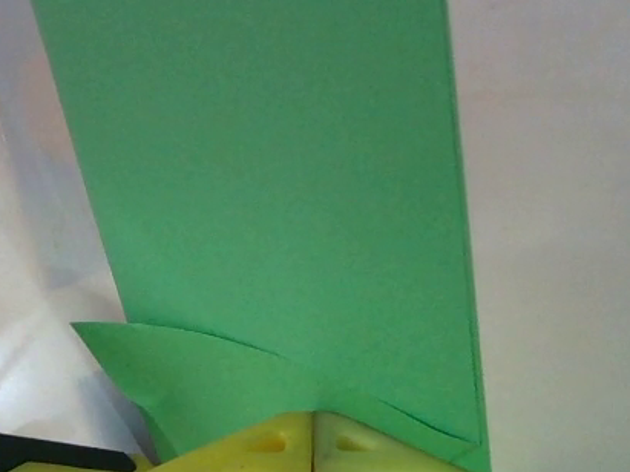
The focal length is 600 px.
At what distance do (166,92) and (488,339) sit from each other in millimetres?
68

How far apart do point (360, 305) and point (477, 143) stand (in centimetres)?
3.0

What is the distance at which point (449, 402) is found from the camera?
0.235ft

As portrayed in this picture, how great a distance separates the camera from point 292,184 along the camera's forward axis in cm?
8.3

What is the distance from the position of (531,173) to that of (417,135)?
0.01 meters

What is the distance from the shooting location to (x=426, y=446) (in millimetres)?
78

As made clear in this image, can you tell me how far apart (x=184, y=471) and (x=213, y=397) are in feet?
0.17

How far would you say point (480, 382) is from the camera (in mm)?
66

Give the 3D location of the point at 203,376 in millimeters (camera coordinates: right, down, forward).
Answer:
(-23, 28, 122)

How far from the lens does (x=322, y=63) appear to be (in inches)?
2.79

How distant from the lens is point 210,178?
98 mm

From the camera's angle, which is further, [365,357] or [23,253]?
[23,253]

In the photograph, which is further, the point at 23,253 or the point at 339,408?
the point at 23,253

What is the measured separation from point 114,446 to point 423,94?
7.50 inches

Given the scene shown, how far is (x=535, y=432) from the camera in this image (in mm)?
62

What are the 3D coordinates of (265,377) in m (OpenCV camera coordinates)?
(-0.009, 0.025, 0.105)

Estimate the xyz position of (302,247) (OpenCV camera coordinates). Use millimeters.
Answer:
(-2, 2, 85)

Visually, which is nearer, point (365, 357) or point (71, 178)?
point (365, 357)

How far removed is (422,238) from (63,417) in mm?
247

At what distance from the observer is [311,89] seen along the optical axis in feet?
0.24

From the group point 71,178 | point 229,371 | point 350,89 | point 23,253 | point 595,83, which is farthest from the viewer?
point 23,253

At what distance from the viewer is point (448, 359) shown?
7.0cm

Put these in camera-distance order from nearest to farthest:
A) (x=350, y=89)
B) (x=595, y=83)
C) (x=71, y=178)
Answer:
(x=595, y=83) → (x=350, y=89) → (x=71, y=178)
